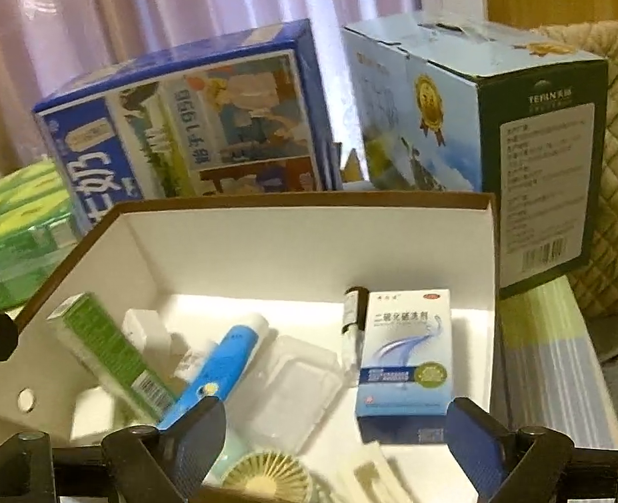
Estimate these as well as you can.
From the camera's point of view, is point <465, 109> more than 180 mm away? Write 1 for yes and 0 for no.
1
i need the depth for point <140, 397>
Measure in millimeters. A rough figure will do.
Point <140, 397> has a depth from the camera of 341 mm.
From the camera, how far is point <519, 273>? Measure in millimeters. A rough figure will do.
The distance between the lens and point <519, 273> is 407 mm.
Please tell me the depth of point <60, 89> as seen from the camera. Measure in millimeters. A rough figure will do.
Point <60, 89> has a depth from the camera of 471 mm.
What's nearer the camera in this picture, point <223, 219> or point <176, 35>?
Of point <223, 219> and point <176, 35>, the shallower in depth is point <223, 219>.
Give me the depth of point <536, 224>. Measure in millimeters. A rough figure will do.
The range from the camera to point <536, 224> is 380 mm.
